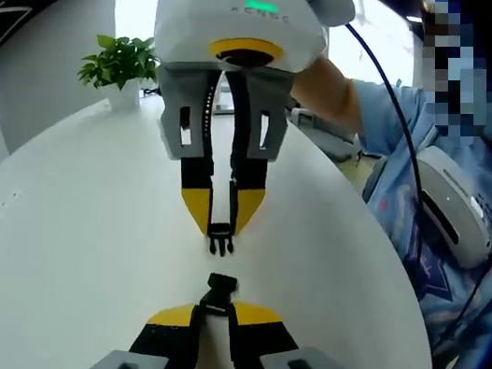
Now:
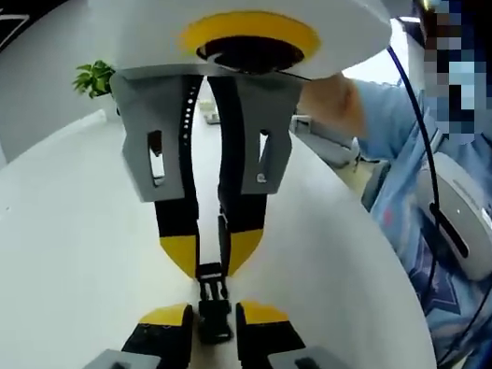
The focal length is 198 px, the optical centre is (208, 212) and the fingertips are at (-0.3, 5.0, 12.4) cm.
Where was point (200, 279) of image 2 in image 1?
[210, 235]
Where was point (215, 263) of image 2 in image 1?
[224, 223]
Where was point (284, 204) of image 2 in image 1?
[286, 182]
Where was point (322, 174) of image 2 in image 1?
[320, 160]
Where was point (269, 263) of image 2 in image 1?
[271, 229]
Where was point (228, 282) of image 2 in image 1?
[234, 240]
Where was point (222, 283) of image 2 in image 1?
[229, 240]
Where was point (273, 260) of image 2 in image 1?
[274, 226]
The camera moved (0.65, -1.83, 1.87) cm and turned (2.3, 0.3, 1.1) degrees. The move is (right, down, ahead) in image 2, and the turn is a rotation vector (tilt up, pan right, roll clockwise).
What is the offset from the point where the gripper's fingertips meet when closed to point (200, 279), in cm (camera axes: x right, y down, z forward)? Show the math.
Same point in image 1: (210, 235)
Lens distortion: too large to triangulate
Depth by eye ≈ 13.3 cm
Right of the camera ≈ -0.6 cm
Down from the camera ≈ 4.7 cm
Offset = (right, down, depth) - fingertips = (-0.6, 4.7, 13.3) - (-0.3, 5.0, 12.4) = (-0.3, -0.3, 0.9) cm
If I closed now, would that point be between the fingertips? maybe
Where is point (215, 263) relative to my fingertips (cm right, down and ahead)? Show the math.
Same point in image 1: (224, 223)
Lens distortion: too large to triangulate
Depth by eye ≈ 14.0 cm
Right of the camera = (x - centre x) × depth / focal length = (215 - 208) × 14.0 / 198 = 0.5 cm
Down from the camera = (y - centre y) × depth / focal length = (263 - 212) × 14.0 / 198 = 3.6 cm
Offset = (right, down, depth) - fingertips = (0.5, 3.6, 14.0) - (-0.3, 5.0, 12.4) = (0.8, -1.4, 1.6) cm
If I closed now, would that point be between the fingertips? no
